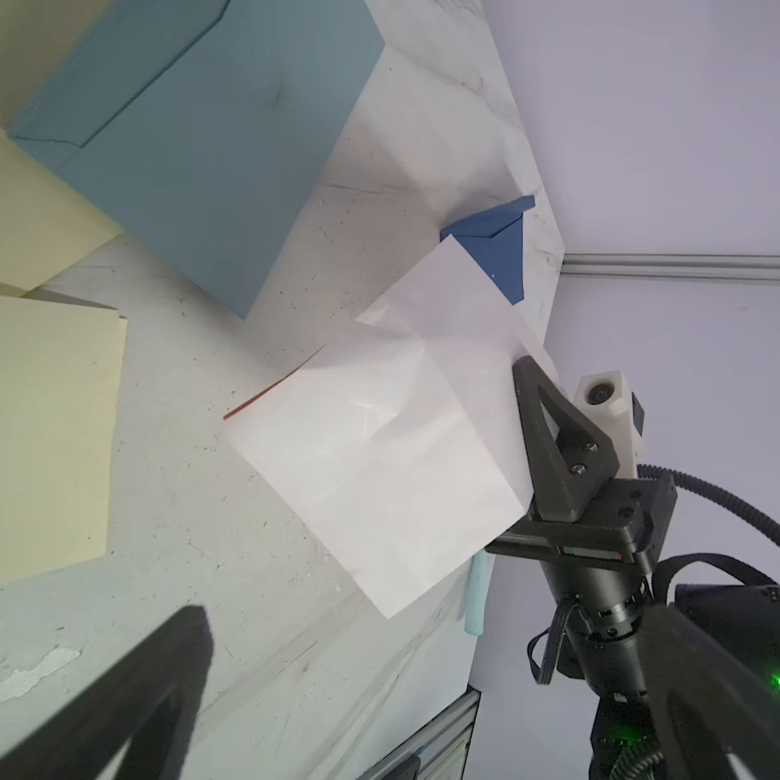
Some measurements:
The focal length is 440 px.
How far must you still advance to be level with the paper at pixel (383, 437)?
~10.0 cm

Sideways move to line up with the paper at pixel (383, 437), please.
2.1 cm left

